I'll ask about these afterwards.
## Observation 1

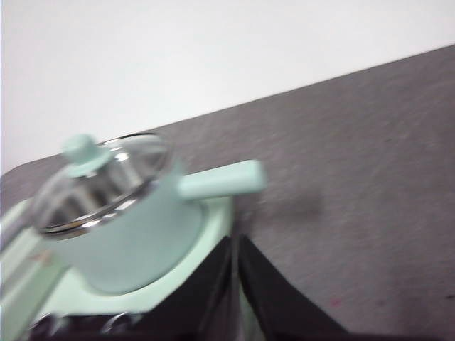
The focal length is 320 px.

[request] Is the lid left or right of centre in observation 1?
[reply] Left
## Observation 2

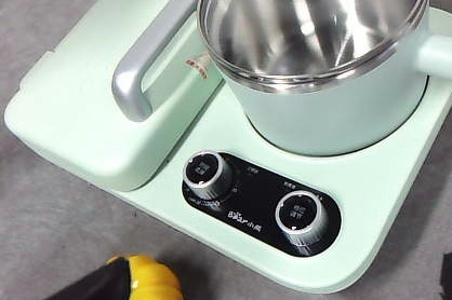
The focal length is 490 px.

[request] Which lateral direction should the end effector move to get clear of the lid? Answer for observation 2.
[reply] Left
